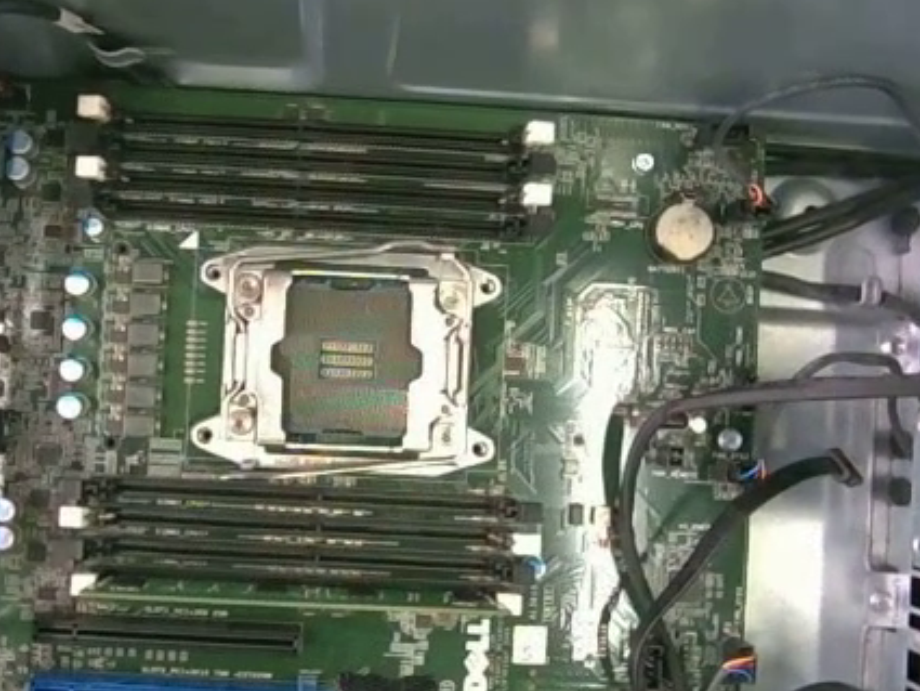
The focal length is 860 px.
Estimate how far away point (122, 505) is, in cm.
28.9
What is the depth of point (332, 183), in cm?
29.4
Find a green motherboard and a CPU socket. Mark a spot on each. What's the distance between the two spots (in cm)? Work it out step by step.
Green motherboard: pixel (299, 358), depth ≈ 29.2 cm
CPU socket: pixel (347, 341), depth ≈ 29.3 cm
Gap in the image plane ≈ 1.7 cm
Depth gap = 29.3 − 29.2 = 0.1 cm
Total distance = √(gap in the image plane² + depth gap²) = √(1.7² + 0.1²) = 1.7 cm
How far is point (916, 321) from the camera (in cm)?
30.3
